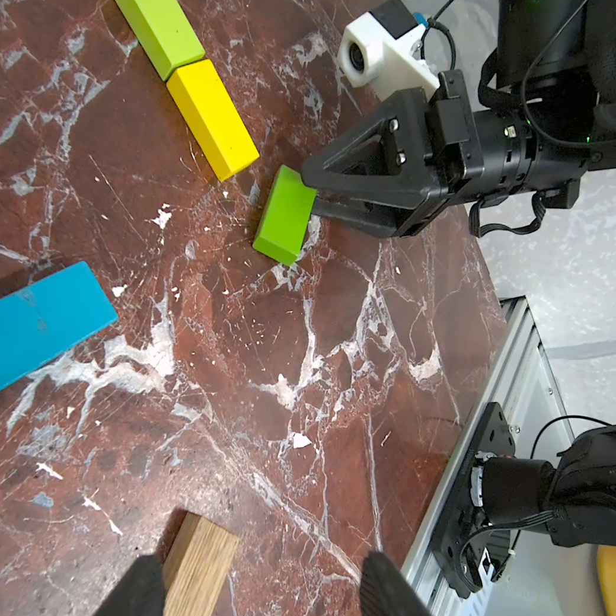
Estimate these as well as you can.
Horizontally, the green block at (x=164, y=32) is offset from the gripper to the left.
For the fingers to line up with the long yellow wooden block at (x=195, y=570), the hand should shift 33 millimeters left.
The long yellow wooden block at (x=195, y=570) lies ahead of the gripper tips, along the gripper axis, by 68 millimeters.
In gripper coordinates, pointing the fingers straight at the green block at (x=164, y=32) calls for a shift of 56 millimeters left and 136 millimeters up.
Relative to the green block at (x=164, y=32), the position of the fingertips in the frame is lower.
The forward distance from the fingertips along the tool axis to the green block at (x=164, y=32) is 217 millimeters.
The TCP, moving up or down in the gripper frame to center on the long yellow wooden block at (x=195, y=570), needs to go 95 millimeters down.
